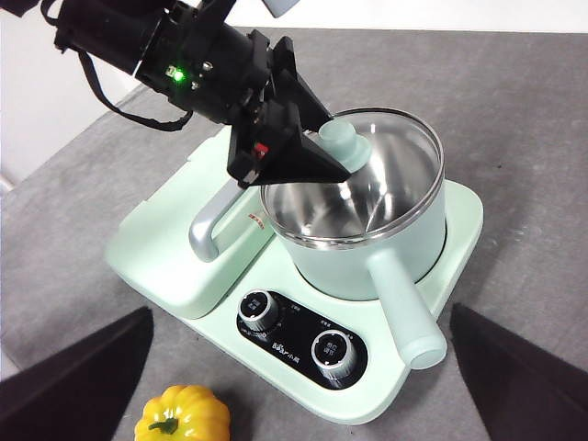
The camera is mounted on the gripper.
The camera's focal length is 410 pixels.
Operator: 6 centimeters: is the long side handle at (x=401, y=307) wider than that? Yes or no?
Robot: no
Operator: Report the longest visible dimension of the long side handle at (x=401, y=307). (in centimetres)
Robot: around 8.7 centimeters
